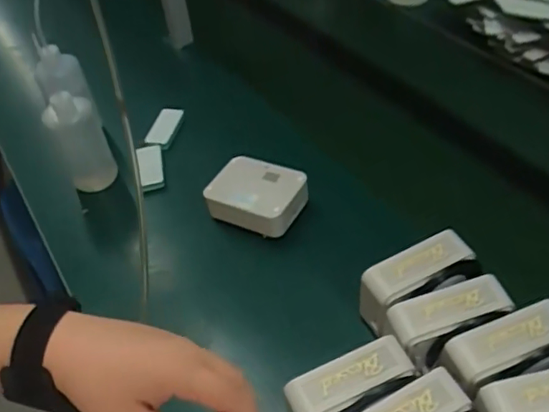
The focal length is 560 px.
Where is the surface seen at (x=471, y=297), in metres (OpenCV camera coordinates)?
(0.198, 0.092, 0.568)

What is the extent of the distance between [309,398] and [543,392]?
8.15 inches

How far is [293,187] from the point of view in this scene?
0.752m

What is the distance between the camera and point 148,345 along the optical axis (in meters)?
0.381

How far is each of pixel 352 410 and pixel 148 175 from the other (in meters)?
0.541

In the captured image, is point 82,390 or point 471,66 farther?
point 471,66

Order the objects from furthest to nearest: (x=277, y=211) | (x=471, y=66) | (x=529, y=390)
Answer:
(x=471, y=66) > (x=277, y=211) > (x=529, y=390)

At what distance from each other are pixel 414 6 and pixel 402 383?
32.50 inches

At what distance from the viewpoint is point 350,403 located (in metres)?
0.521

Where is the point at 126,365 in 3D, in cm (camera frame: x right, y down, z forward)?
(-9.7, 10.5, 36.4)

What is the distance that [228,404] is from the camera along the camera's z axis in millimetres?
381

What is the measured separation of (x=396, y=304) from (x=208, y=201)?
0.295m

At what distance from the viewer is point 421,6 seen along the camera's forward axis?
1.114 m

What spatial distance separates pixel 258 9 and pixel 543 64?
49.7 cm

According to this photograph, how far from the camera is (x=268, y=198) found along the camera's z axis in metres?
0.741

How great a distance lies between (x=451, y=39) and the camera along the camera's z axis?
100.6 centimetres

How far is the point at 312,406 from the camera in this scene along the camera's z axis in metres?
0.523

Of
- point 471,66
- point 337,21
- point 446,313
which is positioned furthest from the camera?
point 337,21

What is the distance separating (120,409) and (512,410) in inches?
13.47

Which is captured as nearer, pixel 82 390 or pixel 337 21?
pixel 82 390

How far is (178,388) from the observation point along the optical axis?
37.2 centimetres

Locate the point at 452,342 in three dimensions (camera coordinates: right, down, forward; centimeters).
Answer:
(17.3, 13.2, 55.0)

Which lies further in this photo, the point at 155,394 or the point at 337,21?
the point at 337,21
